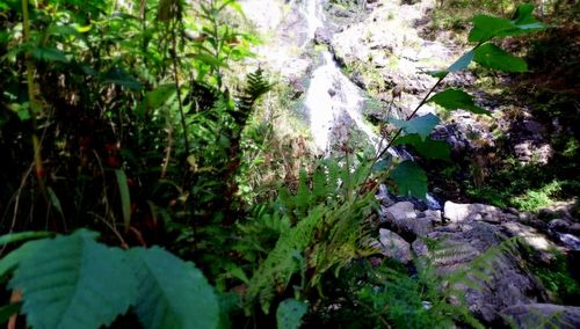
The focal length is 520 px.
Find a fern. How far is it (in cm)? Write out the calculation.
Position in the image: (314, 232)
Edges: (261, 306), (363, 168)
Span in pixels = sqrt((363 - 261)**2 + (306 - 168)**2) = 172 px
Real span ~ 53.7 cm
Depth = focal length * real span / span in pixels = 520 * 53.7 / 172 = 162.3 cm
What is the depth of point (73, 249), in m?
1.02
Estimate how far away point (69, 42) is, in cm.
171.2
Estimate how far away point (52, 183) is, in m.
1.55
